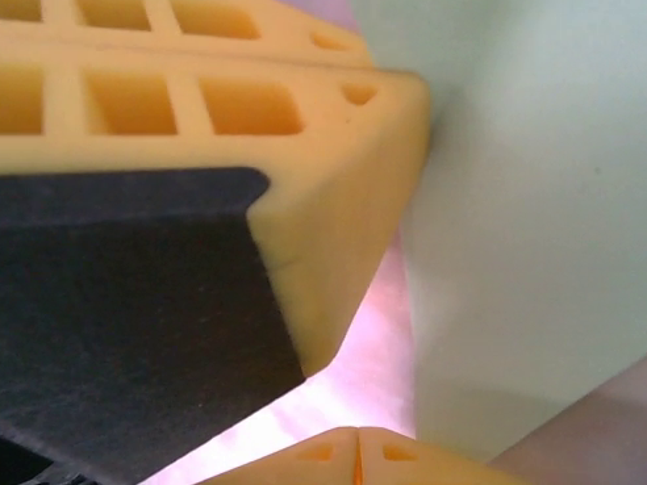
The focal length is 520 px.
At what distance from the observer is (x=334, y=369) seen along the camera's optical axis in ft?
0.384

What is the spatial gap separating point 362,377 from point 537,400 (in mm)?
42

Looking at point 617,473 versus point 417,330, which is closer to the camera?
point 617,473

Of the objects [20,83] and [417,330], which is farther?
[417,330]

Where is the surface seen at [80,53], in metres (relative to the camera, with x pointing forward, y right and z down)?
(0.052, -0.023, -0.018)

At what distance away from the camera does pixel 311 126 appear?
5.5 cm

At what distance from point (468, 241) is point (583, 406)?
1.14 inches

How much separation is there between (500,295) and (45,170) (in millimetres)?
62

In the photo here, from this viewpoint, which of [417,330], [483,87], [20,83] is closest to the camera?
[20,83]

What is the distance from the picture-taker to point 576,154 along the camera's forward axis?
0.064m

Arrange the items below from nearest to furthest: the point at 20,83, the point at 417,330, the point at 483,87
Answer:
1. the point at 20,83
2. the point at 483,87
3. the point at 417,330

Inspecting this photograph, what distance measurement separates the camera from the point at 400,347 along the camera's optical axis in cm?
9.8

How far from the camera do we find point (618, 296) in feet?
0.207

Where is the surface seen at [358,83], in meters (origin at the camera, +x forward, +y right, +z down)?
(0.064, 0.004, -0.020)

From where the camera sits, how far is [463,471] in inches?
2.77

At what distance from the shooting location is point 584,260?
6.6cm

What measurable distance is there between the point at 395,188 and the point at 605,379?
38 mm

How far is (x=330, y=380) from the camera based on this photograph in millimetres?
119

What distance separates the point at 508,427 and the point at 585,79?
0.054m

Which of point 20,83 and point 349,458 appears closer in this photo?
point 20,83

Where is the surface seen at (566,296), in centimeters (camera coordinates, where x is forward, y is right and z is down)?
(6.9, 3.3, 0.7)

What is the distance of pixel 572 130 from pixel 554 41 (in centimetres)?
1.1

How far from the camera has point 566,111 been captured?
6.4 cm
